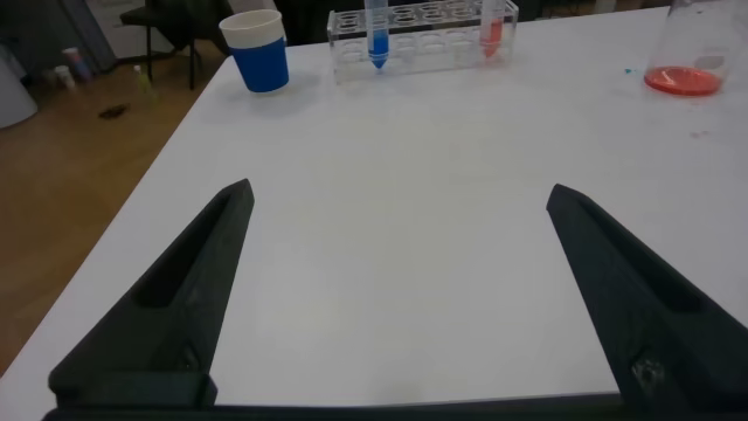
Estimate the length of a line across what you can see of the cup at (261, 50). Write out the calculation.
True size ~ 6.3 cm
Edges: (233, 55), (284, 47)
Size in the image = sqrt((284 - 233)**2 + (55 - 47)**2) = 52 px
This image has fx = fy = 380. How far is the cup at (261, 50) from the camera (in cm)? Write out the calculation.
Distance from the camera = focal length * true size / size in the image = 380 * 6.3 / 52 = 46.0 cm
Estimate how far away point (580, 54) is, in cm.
50.9
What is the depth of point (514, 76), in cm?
47.9
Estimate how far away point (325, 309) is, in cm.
25.9
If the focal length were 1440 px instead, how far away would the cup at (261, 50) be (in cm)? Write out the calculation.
Distance from the camera = focal length * true size / size in the image = 1440 * 6.3 / 52 = 174.5 cm
